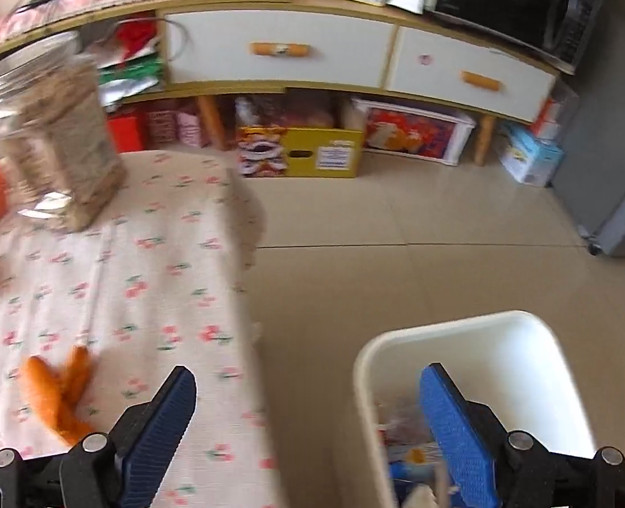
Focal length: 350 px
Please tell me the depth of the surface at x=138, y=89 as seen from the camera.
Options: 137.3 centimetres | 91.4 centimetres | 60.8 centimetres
60.8 centimetres
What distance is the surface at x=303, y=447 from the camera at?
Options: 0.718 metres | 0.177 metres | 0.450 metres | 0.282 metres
0.450 metres
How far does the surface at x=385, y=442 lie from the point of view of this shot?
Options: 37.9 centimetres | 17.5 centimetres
37.9 centimetres
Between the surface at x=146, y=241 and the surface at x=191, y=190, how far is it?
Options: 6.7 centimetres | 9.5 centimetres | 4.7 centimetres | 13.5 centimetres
6.7 centimetres
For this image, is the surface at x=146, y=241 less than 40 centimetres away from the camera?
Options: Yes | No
Yes
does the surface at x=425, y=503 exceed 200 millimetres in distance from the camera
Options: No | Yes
Yes
